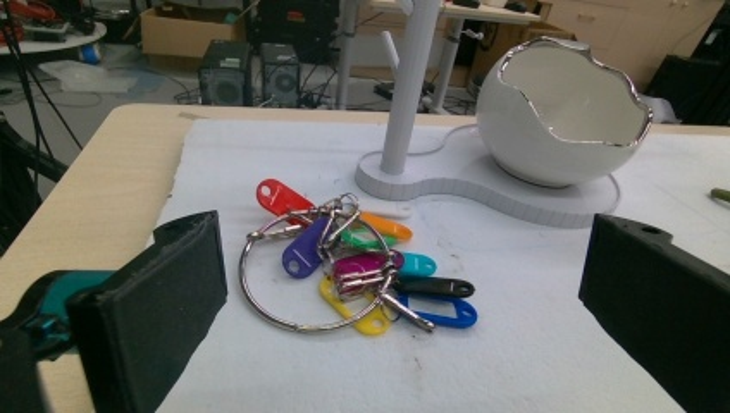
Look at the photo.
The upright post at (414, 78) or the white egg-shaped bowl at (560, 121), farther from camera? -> The white egg-shaped bowl.
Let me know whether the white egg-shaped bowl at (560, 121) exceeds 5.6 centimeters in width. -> Yes.
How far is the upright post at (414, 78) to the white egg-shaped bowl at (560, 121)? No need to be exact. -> Approximately 19 centimeters.
